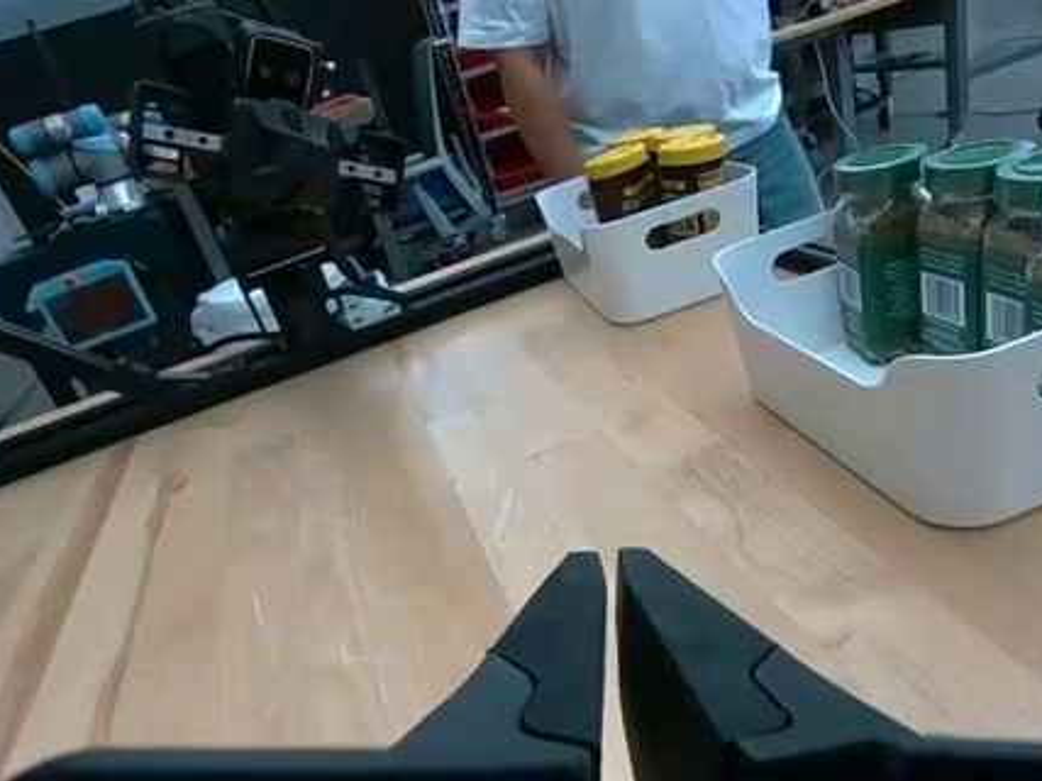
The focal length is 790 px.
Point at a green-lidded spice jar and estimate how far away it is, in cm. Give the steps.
Location: (884, 196)
Opposite edges: (837, 251), (917, 254)
Size in the image = √((917 - 837)² + (254 - 251)²) = 80 px
Actual size ≈ 4.0 cm
Depth = focal length · actual size / size in the image = 790 · 4.0 / 80 = 39.5 cm
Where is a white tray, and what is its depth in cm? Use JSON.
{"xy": [945, 428], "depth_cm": 28.8}
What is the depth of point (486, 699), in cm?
6.4
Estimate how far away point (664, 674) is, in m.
0.076
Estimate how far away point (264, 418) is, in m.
0.646
